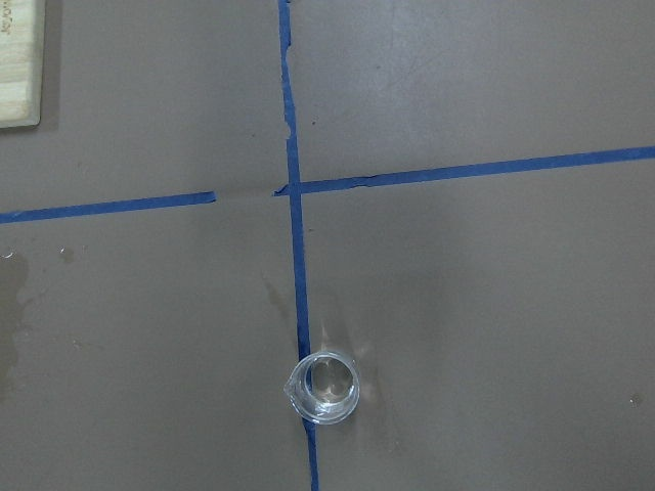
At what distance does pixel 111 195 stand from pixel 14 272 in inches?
4.45

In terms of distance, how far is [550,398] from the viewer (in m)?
0.372

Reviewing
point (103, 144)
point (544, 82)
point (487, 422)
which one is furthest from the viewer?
point (103, 144)

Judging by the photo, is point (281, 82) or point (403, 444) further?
point (281, 82)

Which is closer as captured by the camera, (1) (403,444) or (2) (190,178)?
(1) (403,444)

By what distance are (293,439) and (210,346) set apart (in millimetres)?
104

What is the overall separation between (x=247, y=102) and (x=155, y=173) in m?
0.105

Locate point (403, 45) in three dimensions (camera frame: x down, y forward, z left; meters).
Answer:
(-0.175, 0.416, -0.066)

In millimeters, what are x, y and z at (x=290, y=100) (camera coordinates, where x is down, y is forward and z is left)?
(-128, 422, 34)

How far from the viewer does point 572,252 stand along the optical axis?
1.255ft

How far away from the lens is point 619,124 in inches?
15.35

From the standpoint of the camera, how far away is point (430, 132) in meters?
0.405

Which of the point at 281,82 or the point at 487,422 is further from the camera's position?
the point at 281,82

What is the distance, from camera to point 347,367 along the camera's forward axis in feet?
1.278

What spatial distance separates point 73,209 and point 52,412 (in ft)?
0.592

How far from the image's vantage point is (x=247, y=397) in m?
0.396

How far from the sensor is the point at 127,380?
0.408 m

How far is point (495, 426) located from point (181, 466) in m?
0.259

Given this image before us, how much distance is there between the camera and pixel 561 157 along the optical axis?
392 millimetres

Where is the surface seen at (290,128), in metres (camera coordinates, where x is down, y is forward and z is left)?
(-0.102, 0.419, 0.034)

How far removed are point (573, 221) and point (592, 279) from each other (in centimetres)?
4.9

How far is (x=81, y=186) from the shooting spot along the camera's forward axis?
43.3 centimetres

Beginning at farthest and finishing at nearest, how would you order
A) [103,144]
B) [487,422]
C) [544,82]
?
[103,144]
[544,82]
[487,422]
